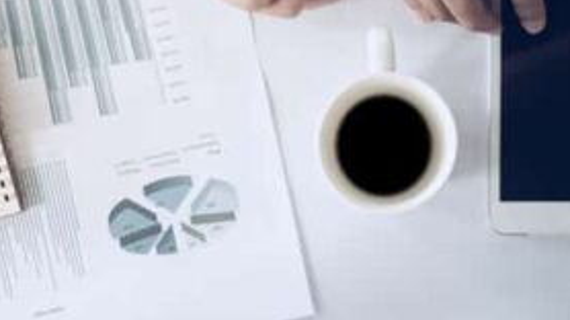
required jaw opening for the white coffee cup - 8 cm
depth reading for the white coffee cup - 78 cm
